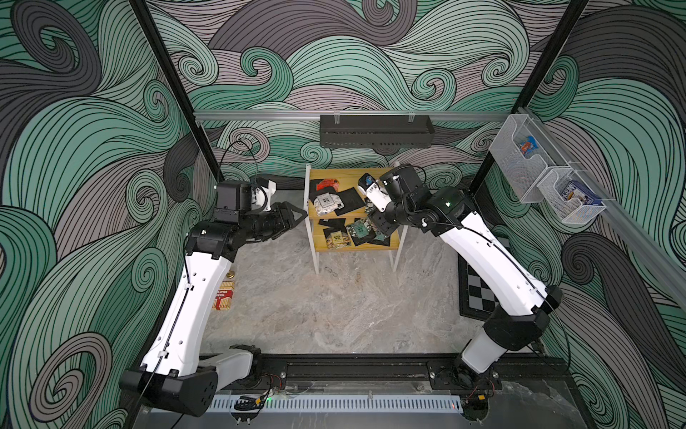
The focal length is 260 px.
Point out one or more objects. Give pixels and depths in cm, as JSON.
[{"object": "black barcode tea bag", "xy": [335, 226], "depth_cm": 90.1}, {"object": "black wire mesh basket", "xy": [340, 131], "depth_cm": 97.1}, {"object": "red gold card box", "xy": [223, 294], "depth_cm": 89.0}]
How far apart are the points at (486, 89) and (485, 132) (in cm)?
19.1
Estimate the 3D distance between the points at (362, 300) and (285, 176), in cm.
68.0
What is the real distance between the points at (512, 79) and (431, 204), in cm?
76.4
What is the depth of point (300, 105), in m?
0.968
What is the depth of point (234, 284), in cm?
93.1
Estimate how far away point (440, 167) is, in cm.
118.9
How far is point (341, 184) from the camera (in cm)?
79.3
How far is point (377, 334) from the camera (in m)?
0.828
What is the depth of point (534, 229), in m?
0.897
